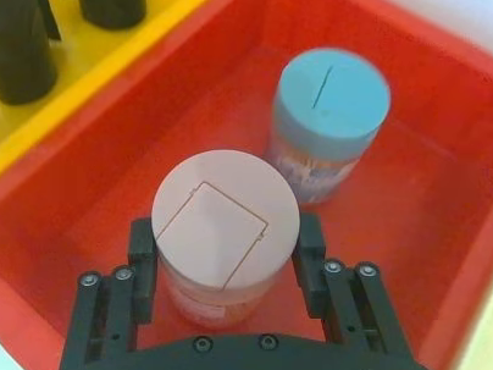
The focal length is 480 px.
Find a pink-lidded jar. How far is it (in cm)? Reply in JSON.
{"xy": [211, 231], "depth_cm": 15.8}
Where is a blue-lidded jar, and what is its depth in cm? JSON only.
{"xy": [333, 114], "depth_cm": 20.3}
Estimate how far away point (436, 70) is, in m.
0.250
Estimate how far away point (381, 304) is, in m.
0.137
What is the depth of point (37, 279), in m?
0.243
